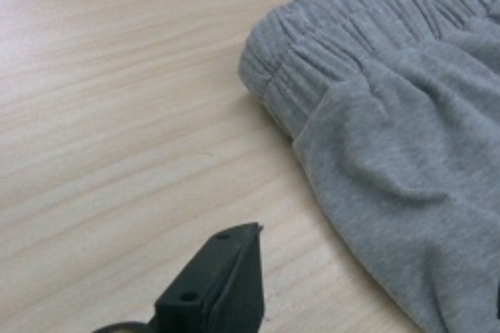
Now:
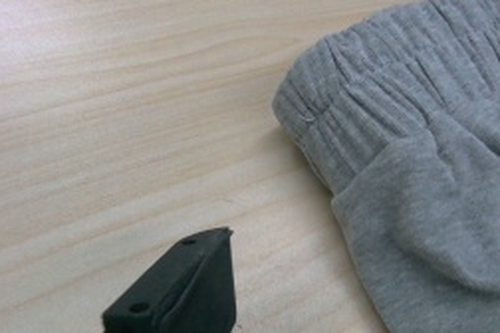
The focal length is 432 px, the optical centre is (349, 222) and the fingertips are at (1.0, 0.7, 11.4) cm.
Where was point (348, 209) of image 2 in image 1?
[305, 147]
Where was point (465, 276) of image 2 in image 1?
[398, 188]
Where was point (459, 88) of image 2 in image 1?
[388, 40]
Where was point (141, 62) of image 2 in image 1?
[127, 48]
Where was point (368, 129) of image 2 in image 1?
[312, 78]
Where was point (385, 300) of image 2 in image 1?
[341, 219]
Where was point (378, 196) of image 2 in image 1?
[325, 132]
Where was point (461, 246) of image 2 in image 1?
[397, 166]
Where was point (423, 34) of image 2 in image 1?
[356, 0]
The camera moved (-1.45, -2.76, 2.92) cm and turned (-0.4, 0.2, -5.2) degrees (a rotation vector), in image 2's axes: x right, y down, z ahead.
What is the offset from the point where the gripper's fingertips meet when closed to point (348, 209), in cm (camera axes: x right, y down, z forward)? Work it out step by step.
Match in image 1: (305, 147)
Lens distortion: small
Corrected for the turn = (305, 147) rotated by (0.4, -0.2, 5.2) degrees = (311, 140)
Shift in y = 140 − 209 = -69 px
Pixels from centre = 140 − 222 = -82 px
Depth = (focal length × move down − pixels from centre × move ahead) ÷ shift = (432 × (-2.76) − (-82) × 2.92) ÷ (-69) = (-1192.32 − (-239.44)) ÷ (-69) = -952.88 ÷ (-69) = 13.8 cm
Right of the camera = (x − centre x) × depth ÷ focal length = (348 − 349) × 13.8 ÷ 432 = 0.0 cm
Down from the camera = (y − centre y) × depth ÷ focal length = (209 − 222) × 13.8 ÷ 432 = -0.4 cm
From the fingertips = (right, down, depth) − fingertips = (0.0, -0.4, 13.8) − (1.0, 0.7, 11.4) = (-1.0, -1.1, 2.4) cm
Would the fingertips close on that exact spot? no
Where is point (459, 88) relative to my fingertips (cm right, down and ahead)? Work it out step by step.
Match in image 1: (388, 40)
Lens distortion: small
Corrected for the turn = (388, 40) rotated by (0.4, -0.2, 5.2) degrees = (403, 41)
Shift in x = 403 − 459 = -56 px
Pixels from centre = 403 − 349 = 54 px
Depth = (focal length × move right − pixels from centre × move ahead) ÷ shift = (432 × (-1.45) − 54 × 2.92) ÷ (-56) = (-626.4 − 157.68) ÷ (-56) = -784.08 ÷ (-56) = 14.0 cm
Right of the camera = (x − centre x) × depth ÷ focal length = (459 − 349) × 14.0 ÷ 432 = 3.6 cm
Down from the camera = (y − centre y) × depth ÷ focal length = (88 − 222) × 14.0 ÷ 432 = -4.3 cm
From the fingertips = (right, down, depth) − fingertips = (3.6, -4.3, 14.0) − (1.0, 0.7, 11.4) = (2.6, -5.0, 2.6) cm
Would the fingertips close on that exact spot? no
